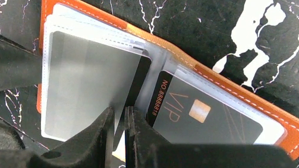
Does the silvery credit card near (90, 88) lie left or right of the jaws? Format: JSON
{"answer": "left"}

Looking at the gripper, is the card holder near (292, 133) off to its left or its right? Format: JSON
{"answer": "right"}

